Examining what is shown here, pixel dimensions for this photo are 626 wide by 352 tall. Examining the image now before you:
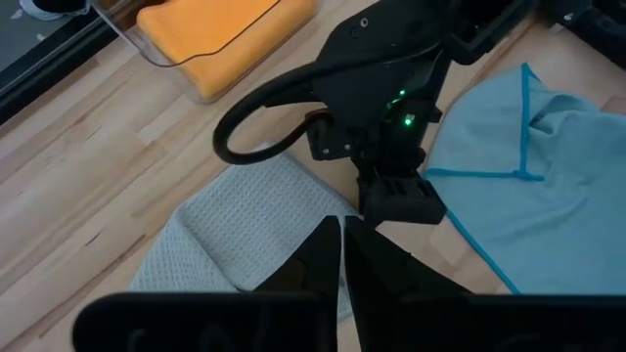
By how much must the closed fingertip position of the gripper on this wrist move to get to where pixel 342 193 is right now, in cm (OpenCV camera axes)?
(2.4, -0.2, 27.6)

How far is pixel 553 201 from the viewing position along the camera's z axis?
14.77 inches

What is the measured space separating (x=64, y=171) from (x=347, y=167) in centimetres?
35.7

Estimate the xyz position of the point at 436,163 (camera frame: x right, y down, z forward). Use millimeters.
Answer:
(148, -18, 385)

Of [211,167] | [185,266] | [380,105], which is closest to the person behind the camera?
[380,105]

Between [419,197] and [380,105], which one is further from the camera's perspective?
[419,197]

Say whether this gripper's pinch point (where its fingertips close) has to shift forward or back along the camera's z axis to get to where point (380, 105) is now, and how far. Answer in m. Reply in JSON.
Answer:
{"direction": "forward", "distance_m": 0.094}

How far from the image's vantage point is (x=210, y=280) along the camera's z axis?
33.4 centimetres

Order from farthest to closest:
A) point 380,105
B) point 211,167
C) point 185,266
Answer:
point 211,167 > point 185,266 > point 380,105

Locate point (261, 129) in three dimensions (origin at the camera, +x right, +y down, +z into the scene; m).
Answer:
(-0.068, -0.063, 0.404)

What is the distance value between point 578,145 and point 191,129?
47.2 centimetres

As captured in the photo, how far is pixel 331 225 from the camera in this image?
98 mm

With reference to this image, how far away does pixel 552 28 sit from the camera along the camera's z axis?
0.433 meters

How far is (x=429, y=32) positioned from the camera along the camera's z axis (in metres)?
0.183

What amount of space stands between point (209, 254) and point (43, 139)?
275 mm

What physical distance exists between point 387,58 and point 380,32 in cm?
1.5

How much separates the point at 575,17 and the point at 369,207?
40.7cm

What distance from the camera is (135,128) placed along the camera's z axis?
406mm

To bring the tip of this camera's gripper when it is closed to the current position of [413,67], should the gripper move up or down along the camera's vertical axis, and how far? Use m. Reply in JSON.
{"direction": "up", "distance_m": 0.085}

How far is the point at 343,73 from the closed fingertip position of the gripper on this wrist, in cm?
12.4

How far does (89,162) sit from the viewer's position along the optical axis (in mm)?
397

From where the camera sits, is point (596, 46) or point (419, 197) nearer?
point (419, 197)

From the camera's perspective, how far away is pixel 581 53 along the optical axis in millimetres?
425

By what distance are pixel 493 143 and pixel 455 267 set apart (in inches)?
6.27

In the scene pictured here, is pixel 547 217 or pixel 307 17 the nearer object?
pixel 547 217

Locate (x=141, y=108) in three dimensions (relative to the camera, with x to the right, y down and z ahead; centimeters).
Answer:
(-22.8, -9.3, 41.3)

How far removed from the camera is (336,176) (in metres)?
0.390
